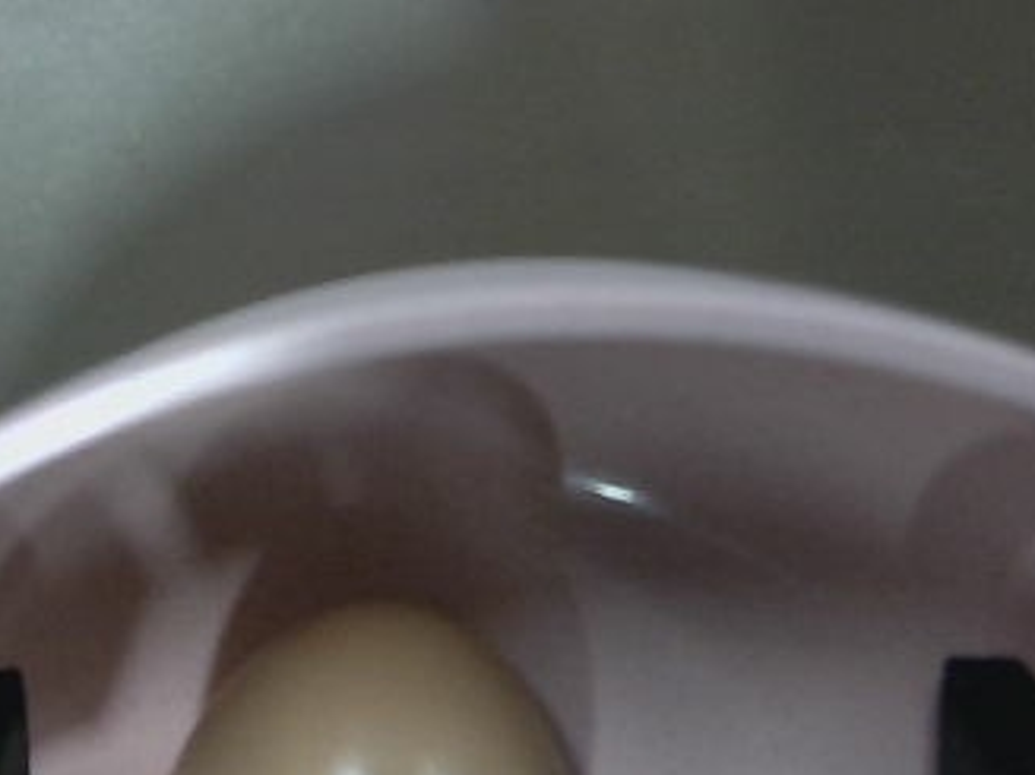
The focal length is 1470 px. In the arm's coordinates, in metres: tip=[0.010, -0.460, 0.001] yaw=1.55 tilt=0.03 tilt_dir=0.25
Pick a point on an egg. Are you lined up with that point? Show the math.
Egg: at (368, 773)
Going straight down, the gripper lands at: (470, 705)
Error right in the image ≈ -0.012 m
Error up in the image ≈ 0.007 m (measured parallel to the ground, though from here the point appears below the landing spot)
Image right, in the arm's axes = (cos(yaw), sin(yaw)) = (cos(1.55), sin(1.55)) = (0.021, 1.000)
Image up, in the arm's axes = (-sin(yaw), cos(yaw)) = (-1.000, 0.021)
Move = error right * image right + error up * image up = -0.012 * (0.021, 1.000) + 0.007 * (-1.000, 0.021) = (-0.007, -0.012) m
Goal = tip + move = (0.010, -0.460) + (-0.007, -0.012) = (0.003, -0.472) m
Length of the move = sqrt((-0.007)^2 + (-0.012)^2) = 0.014 m
Lined up (within 0.02 m)? 0.014 < 0.02, so yes
